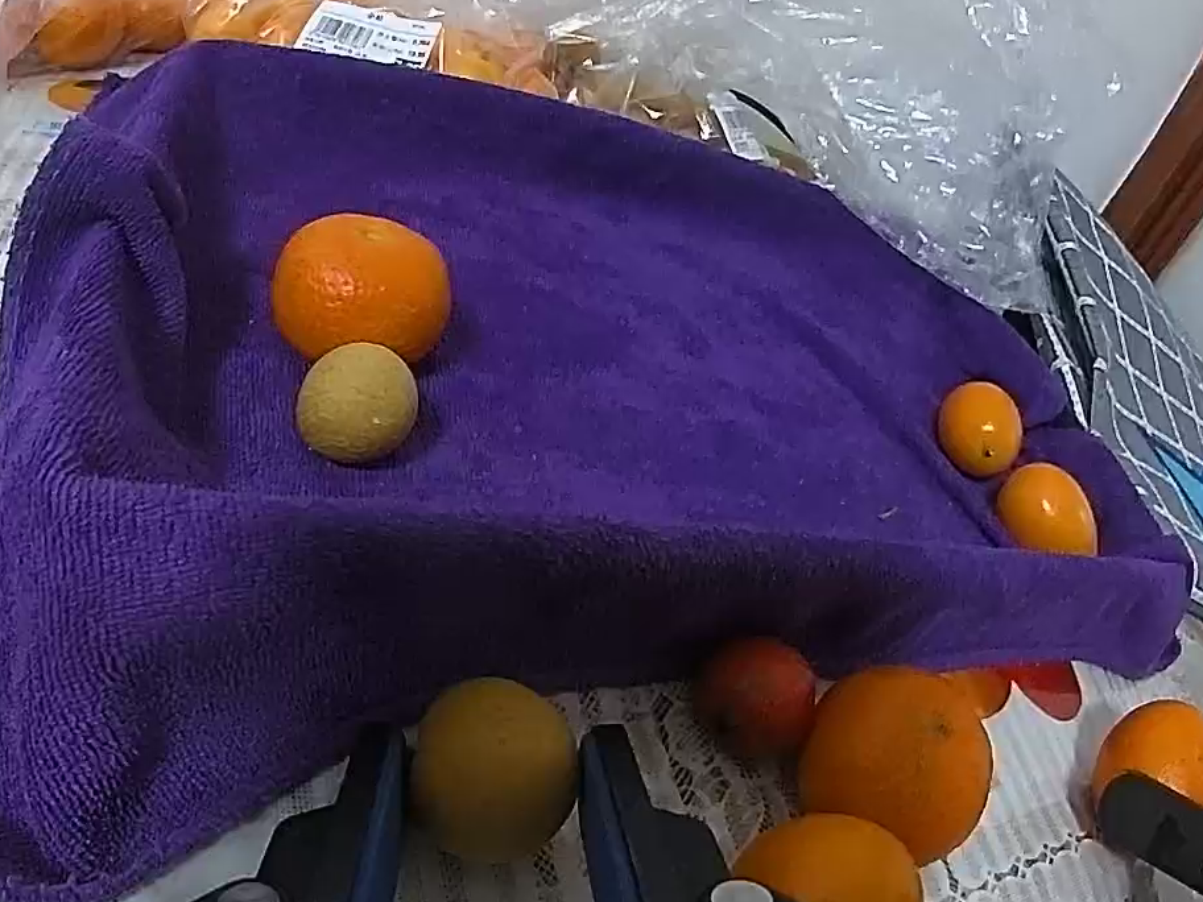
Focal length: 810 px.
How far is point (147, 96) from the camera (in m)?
0.195
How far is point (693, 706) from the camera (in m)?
0.153
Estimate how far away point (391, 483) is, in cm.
16.4
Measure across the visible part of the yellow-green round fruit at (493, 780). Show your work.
Actual size ≈ 2.8 cm
Endpoints: (493, 679), (493, 864)
Size in pixels = 864 − 679 = 185 px
